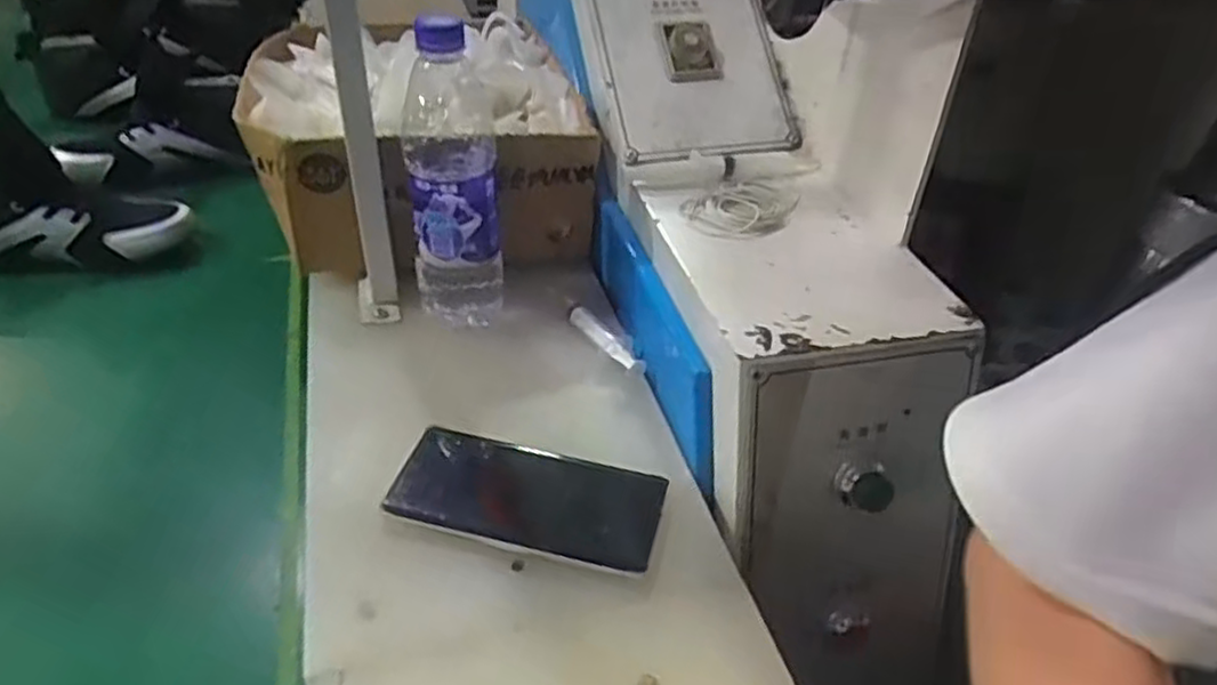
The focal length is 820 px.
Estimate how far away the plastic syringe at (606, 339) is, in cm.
62.2
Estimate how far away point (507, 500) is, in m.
0.49
